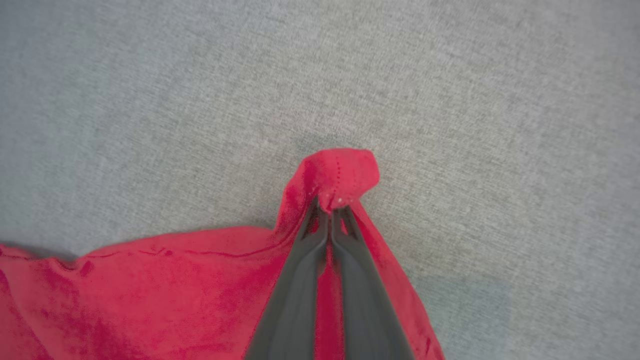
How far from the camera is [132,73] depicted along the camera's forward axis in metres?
0.130

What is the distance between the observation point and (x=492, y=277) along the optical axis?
0.382 ft

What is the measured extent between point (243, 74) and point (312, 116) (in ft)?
0.138

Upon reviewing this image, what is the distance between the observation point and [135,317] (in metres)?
0.129

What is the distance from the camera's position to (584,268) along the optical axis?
113mm

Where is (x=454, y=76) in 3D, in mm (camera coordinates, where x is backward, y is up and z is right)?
(-119, 50, 67)

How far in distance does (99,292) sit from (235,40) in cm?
15.6

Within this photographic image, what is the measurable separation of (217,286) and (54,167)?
0.121m

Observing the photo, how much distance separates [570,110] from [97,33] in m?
0.255

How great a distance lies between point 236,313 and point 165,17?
0.529 feet

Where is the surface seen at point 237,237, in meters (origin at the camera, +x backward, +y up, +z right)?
(-0.123, -0.029, -0.041)

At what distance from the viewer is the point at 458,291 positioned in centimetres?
11.8

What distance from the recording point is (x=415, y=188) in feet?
0.390

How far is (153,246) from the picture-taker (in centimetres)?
12.9

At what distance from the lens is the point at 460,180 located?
0.385ft

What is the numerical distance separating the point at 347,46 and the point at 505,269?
0.135 metres

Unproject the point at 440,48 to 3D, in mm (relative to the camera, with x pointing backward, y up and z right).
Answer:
(-120, 65, 60)

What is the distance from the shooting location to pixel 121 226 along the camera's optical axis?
0.434 feet
